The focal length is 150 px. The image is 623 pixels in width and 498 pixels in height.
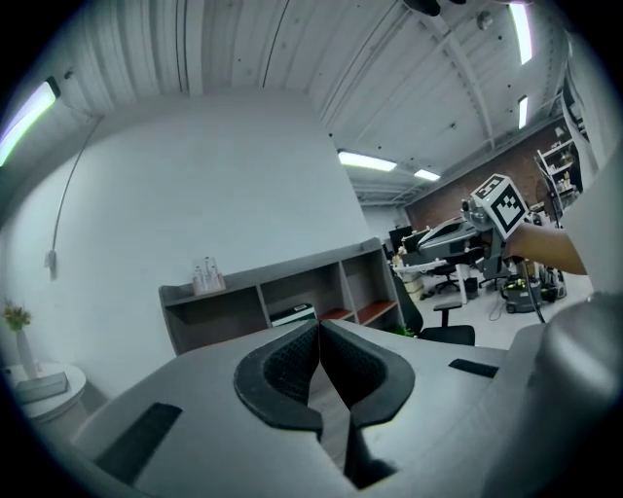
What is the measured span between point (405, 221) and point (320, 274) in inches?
199.54

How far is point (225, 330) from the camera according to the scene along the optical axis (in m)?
0.470

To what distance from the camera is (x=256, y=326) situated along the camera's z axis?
51.8cm

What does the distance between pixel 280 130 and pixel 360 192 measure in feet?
10.188

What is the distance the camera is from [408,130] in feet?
5.631

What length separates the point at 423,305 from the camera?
7.487ft

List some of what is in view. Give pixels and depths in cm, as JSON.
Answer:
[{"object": "pack", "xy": [291, 315], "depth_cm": 49.9}]

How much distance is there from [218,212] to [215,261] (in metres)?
0.212

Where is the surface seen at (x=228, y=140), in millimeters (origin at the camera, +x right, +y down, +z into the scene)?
(-480, -607, 645)

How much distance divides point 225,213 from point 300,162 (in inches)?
19.79

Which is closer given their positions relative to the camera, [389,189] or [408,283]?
[408,283]

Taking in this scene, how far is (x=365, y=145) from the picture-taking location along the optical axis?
199.6 cm

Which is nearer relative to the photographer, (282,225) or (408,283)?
(282,225)

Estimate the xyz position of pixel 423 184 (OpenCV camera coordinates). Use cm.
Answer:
(335.5, -196.2, 366.4)

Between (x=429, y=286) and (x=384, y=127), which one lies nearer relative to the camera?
(x=384, y=127)

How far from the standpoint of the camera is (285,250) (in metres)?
0.636

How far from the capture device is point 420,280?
2.691 m

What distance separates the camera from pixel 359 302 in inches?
27.90
